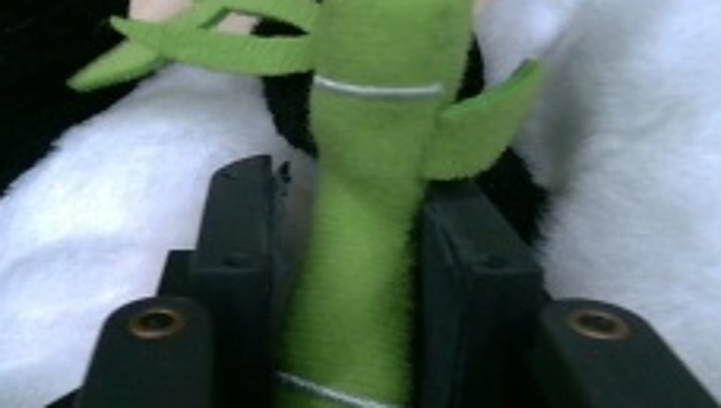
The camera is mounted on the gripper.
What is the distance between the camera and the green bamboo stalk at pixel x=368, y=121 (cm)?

8.3

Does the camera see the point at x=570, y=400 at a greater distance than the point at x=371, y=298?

No

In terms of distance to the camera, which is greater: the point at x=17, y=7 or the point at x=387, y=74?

point at x=17, y=7

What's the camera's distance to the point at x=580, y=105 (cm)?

11.3

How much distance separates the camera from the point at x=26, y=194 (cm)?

10.4

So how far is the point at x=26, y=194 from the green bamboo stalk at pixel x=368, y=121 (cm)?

5.8

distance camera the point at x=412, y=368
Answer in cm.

8.9

